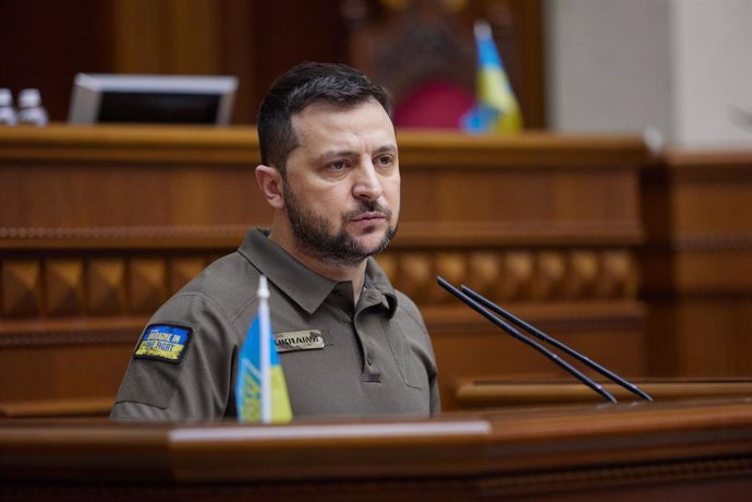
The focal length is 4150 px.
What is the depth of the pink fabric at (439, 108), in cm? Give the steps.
Edge pixels: (399, 103), (472, 105)
True size across the line of sight ≈ 14.6 cm
Size in the image = √((472 - 399)² + (105 - 103)²) = 73 px
Distance from the camera = focal length × true size / size in the image = 4150 × 14.6 / 73 = 830.0 cm
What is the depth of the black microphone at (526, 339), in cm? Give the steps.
Edge pixels: (435, 279), (616, 400)
True size across the line of sight ≈ 25.1 cm
Size in the image = √((616 - 435)² + (400 - 279)²) = 218 px
Distance from the camera = focal length × true size / size in the image = 4150 × 25.1 / 218 = 477.8 cm
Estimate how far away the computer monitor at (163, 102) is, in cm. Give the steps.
Edge pixels: (71, 97), (234, 100)
True size across the line of sight ≈ 23.5 cm
Size in the image = √((234 - 71)² + (100 - 97)²) = 163 px
Distance from the camera = focal length × true size / size in the image = 4150 × 23.5 / 163 = 598.3 cm
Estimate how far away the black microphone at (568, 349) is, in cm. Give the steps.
Edge pixels: (460, 288), (652, 400)
True size across the line of sight ≈ 25.7 cm
Size in the image = √((652 - 460)² + (400 - 288)²) = 222 px
Distance from the camera = focal length × true size / size in the image = 4150 × 25.7 / 222 = 480.4 cm
